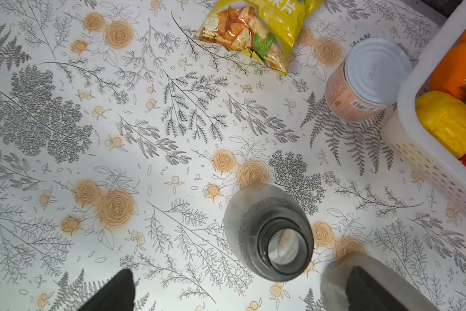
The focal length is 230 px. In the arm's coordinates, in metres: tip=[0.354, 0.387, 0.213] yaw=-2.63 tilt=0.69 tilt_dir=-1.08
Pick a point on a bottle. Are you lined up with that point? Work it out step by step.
Bottle: at (266, 223)
Spot straight below the gripper: (236, 230)
Error right in the image ≈ 0.017 m
Error up in the image ≈ 0.018 m
Image right, in the arm's axes = (cos(yaw), sin(yaw)) = (cos(-2.63), sin(-2.63)) = (-0.872, -0.490)
Image up, in the arm's axes = (-sin(yaw), cos(yaw)) = (0.490, -0.872)
Move = error right * image right + error up * image up = 0.017 * (-0.872, -0.490) + 0.018 * (0.490, -0.872) = (-0.006, -0.024) m
New position = tip + move = (0.354, 0.387) + (-0.006, -0.024) = (0.348, 0.363) m
Distance to move = sqrt((-0.006)^2 + (-0.024)^2) = 0.025 m
Lined up (within 0.02 m)? 0.025 >= 0.02, so no
